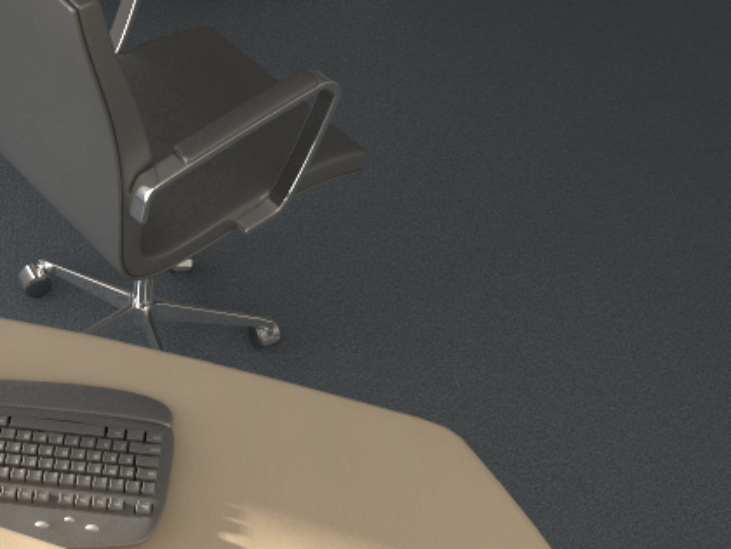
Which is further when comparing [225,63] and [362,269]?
[362,269]

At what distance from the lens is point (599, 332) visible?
336 centimetres

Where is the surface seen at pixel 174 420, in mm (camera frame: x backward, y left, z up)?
(-2011, 249, -191)

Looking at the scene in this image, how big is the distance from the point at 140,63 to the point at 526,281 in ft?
3.38

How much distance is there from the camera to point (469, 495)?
1988mm

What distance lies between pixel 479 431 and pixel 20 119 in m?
1.11

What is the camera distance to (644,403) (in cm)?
321

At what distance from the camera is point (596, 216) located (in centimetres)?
365

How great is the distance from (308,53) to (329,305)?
37.8 inches

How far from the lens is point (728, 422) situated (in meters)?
3.20

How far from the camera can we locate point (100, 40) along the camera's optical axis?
2.21m

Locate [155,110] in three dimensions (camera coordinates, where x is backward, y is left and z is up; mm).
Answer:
(-2840, 389, 304)

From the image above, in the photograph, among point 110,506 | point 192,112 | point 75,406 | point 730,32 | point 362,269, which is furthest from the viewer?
point 730,32

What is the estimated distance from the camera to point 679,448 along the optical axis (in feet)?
10.3

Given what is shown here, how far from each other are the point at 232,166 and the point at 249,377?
735 mm

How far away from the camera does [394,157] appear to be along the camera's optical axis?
3719mm

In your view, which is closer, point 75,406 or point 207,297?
point 75,406

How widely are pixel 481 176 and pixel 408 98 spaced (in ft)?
1.11

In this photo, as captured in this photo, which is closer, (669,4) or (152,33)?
(152,33)

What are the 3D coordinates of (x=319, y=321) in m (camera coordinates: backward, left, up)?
(-3.26, 0.10, -0.10)

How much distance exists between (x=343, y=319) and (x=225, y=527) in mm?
1400

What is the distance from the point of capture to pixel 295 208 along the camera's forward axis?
3.53 m

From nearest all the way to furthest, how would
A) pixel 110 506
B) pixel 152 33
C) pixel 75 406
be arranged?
pixel 110 506, pixel 75 406, pixel 152 33
